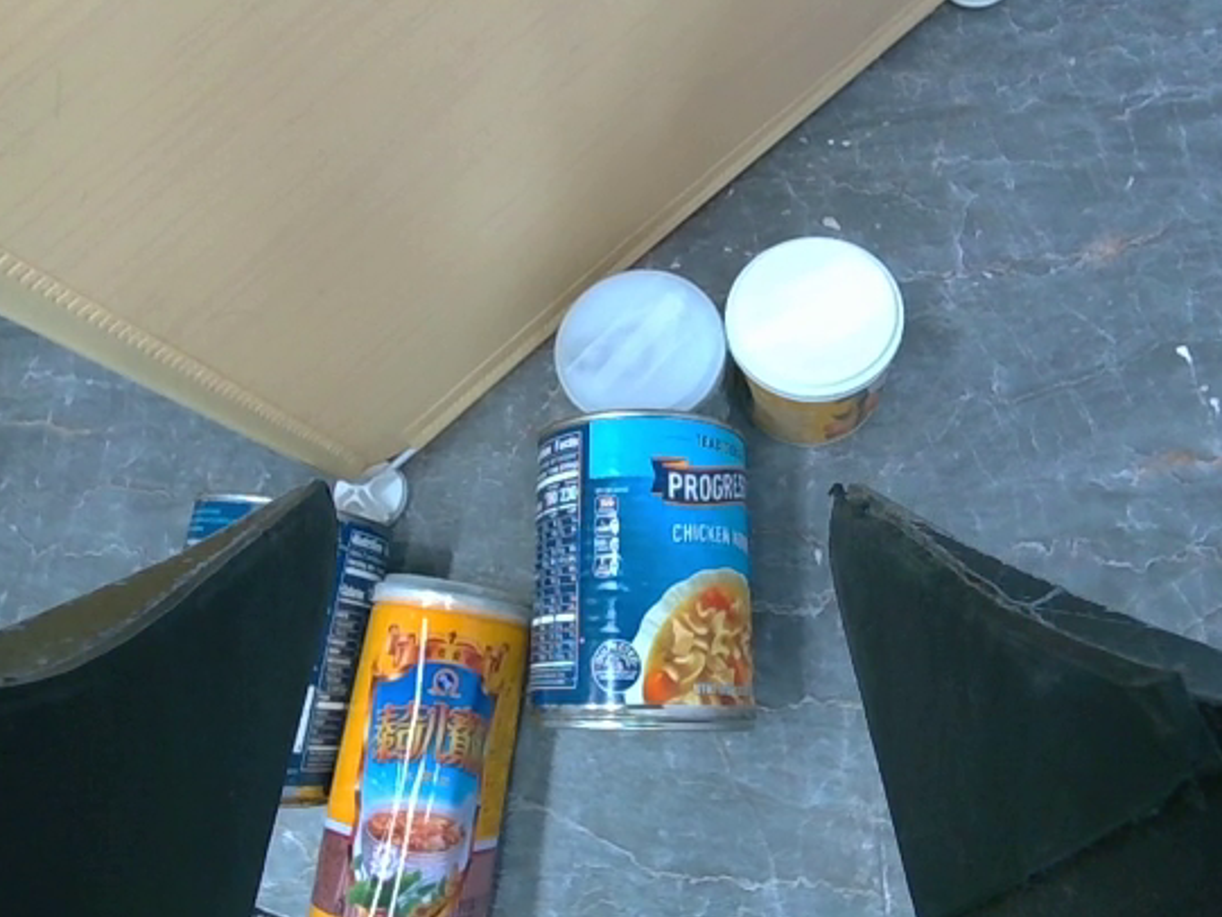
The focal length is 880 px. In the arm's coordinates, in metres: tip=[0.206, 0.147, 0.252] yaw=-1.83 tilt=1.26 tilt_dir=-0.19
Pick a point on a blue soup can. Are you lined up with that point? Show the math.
Blue soup can: pixel (642, 518)
Spot straight below the gripper: (683, 632)
Offset right in the picture ≈ -0.012 m
Offset up in the picture ≈ 0.039 m
Picture right, in the arm's axes = (cos(yaw), sin(yaw)) = (cos(-1.83), sin(-1.83)) = (-0.256, -0.967)
Picture up, in the arm's axes = (-sin(yaw), cos(yaw)) = (0.967, -0.256)
Move = offset right × picture right + offset up × picture up = -0.012 × (-0.256, -0.967) + 0.039 × (0.967, -0.256) = (0.041, 0.002) m
Target = tip + move = (0.206, 0.147) + (0.041, 0.002) = (0.247, 0.149) m
Length of the move = √(0.041² + 0.002²) = 0.041 m
Lined up (within 0.02 m)? 0.041 ≥ 0.02, so no
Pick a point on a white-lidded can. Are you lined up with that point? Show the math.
White-lidded can: pixel (812, 310)
Spot straight below the gripper: (683, 632)
Offset right in the picture ≈ 0.053 m
Offset up in the picture ≈ 0.117 m
Picture right, in the arm's axes = (cos(yaw), sin(yaw)) = (cos(-1.83), sin(-1.83)) = (-0.256, -0.967)
Picture up, in the arm's axes = (-sin(yaw), cos(yaw)) = (0.967, -0.256)
Move = offset right × picture right + offset up × picture up = 0.053 × (-0.256, -0.967) + 0.117 × (0.967, -0.256) = (0.100, -0.081) m
Target = tip + move = (0.206, 0.147) + (0.100, -0.081) = (0.306, 0.066) m
Length of the move = √(0.100² + (-0.081)²) = 0.129 m
Lined up (within 0.02 m)? 0.129 ≥ 0.02, so no
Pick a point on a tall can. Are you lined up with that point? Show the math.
Tall can: pixel (421, 778)
Spot straight below the gripper: (683, 632)
Offset right in the picture ≈ -0.098 m
Offset up in the picture ≈ -0.047 m
Picture right, in the arm's axes = (cos(yaw), sin(yaw)) = (cos(-1.83), sin(-1.83)) = (-0.256, -0.967)
Picture up, in the arm's axes = (-sin(yaw), cos(yaw)) = (0.967, -0.256)
Move = offset right × picture right + offset up × picture up = -0.098 × (-0.256, -0.967) + (-0.047) × (0.967, -0.256) = (-0.020, 0.107) m
Target = tip + move = (0.206, 0.147) + (-0.020, 0.107) = (0.186, 0.254) m
Length of the move = √((-0.020)² + 0.107²) = 0.109 m
Lined up (within 0.02 m)? 0.109 ≥ 0.02, so no
